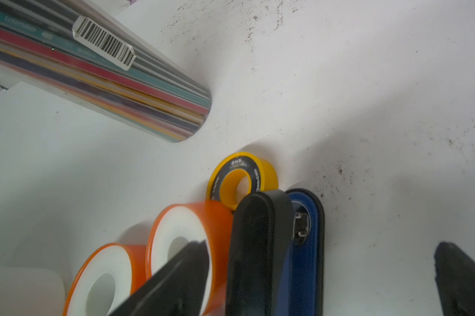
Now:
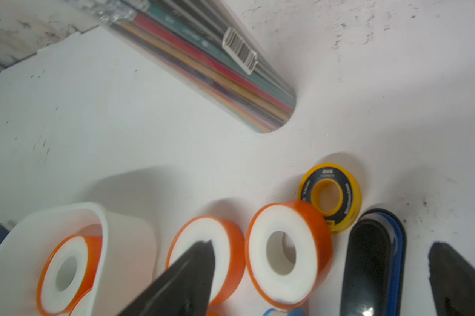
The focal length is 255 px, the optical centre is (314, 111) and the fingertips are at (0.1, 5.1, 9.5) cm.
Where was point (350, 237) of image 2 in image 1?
[234, 219]
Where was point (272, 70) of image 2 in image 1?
[172, 70]
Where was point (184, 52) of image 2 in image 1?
[19, 47]
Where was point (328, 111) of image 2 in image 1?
[242, 103]
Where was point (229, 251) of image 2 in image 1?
[130, 276]
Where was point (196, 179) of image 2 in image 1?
[110, 209]
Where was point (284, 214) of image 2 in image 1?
[181, 216]
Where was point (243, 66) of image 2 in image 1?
[114, 60]
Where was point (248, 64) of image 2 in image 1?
[121, 58]
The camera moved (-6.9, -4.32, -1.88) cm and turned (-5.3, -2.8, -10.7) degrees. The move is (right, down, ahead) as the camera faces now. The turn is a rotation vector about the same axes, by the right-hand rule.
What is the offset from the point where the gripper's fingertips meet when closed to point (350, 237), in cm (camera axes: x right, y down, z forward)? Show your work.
Match in image 1: (234, 219)
Lens distortion: small
Without the rotation = (234, 219) rotated by (5.3, 2.8, 10.7) degrees = (234, 176)
Parallax in x = 234 - 350 = -116 px
Pixels from centre = 234 - 314 = -80 px
Depth = (focal length * move right - pixels from centre * move ahead) / parallax = (255 * (-6.9) - (-80) * (-1.88)) / (-116) = (-1759.5 - 150.4) / (-116) = -1909.9 / (-116) = 16.5 cm
Right of the camera: about 2.3 cm
Down from the camera: about 7.6 cm
From the fingertips = (right, down, depth) - fingertips = (2.3, 7.6, 16.5) - (0.1, 5.1, 9.5) = (2.2, 2.5, 7.0) cm
Would closing now pinch that exact spot? no
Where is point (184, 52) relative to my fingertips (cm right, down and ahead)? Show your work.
Match in image 1: (19, 47)
Lens distortion: small
Without the rotation = (19, 47) rotated by (5.3, 2.8, 10.7) degrees = (55, -27)
Parallax in x = 55 - 184 = -129 px
Pixels from centre = 55 - 314 = -259 px
Depth = (focal length * move right - pixels from centre * move ahead) / parallax = (255 * (-6.9) - (-259) * (-1.88)) / (-129) = (-1759.5 - 486.92) / (-129) = -2246.42 / (-129) = 17.4 cm
Right of the camera: about -8.9 cm
Down from the camera: about -3.8 cm
From the fingertips = (right, down, depth) - fingertips = (-8.9, -3.8, 17.4) - (0.1, 5.1, 9.5) = (-9.0, -8.9, 7.9) cm
Would closing now pinch that exact spot? no
